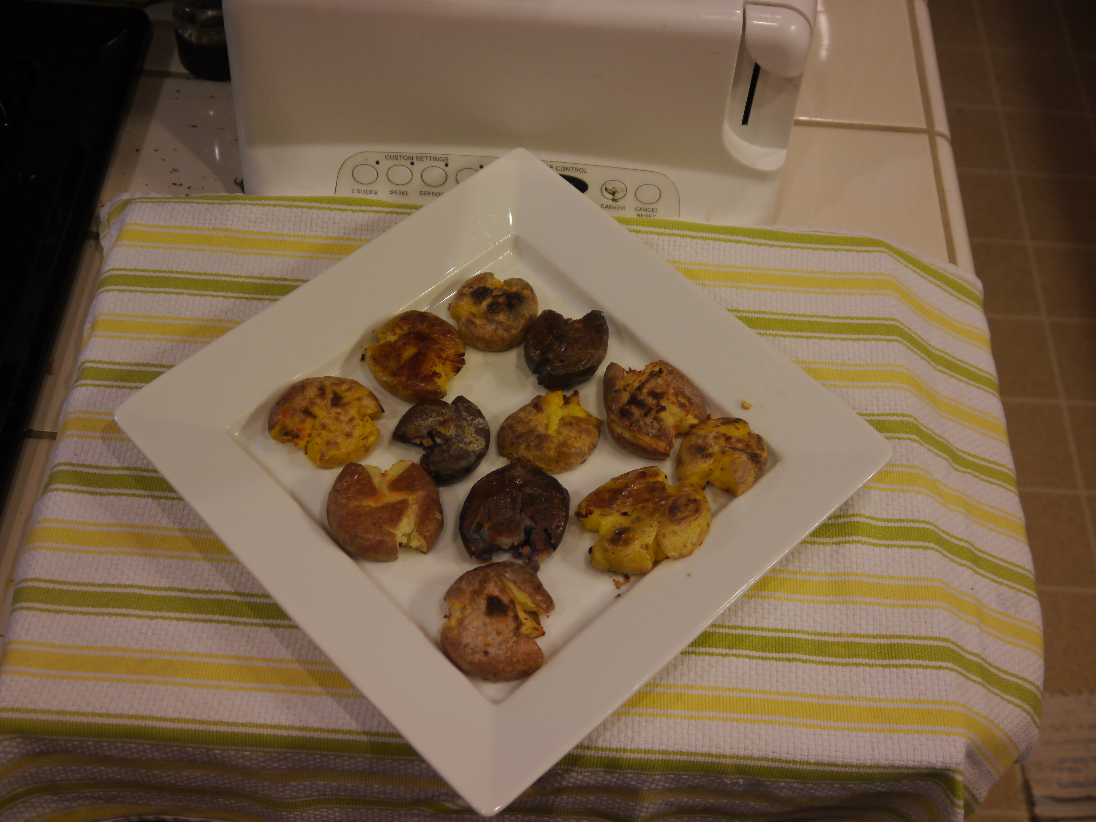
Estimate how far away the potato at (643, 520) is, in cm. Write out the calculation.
Edges: (575, 515), (711, 515)
Real size ≈ 7.3 cm
Size in pixels = 711 − 575 = 136 px
Focal length ≈ 1450 px
Depth = focal length × real size ÷ size in pixels = 1450 × 7.3 ÷ 136 = 77.8 cm
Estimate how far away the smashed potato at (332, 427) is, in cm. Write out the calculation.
Edges: (268, 415), (381, 415)
Real size ≈ 6.3 cm
Size in pixels = 381 − 268 = 113 px
Depth = focal length × real size ÷ size in pixels = 1450 × 6.3 ÷ 113 = 80.8 cm
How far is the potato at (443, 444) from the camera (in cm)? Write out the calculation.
Edges: (411, 406), (474, 469)
Real size ≈ 5.0 cm
Size in pixels = √((474 − 411)² + (469 − 406)²) = 89 px
Depth = focal length × real size ÷ size in pixels = 1450 × 5.0 ÷ 89 = 81.5 cm
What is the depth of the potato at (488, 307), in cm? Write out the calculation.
Edges: (449, 310), (538, 310)
Real size ≈ 5.3 cm
Size in pixels = 538 − 449 = 89 px
Depth = focal length × real size ÷ size in pixels = 1450 × 5.3 ÷ 89 = 86.3 cm
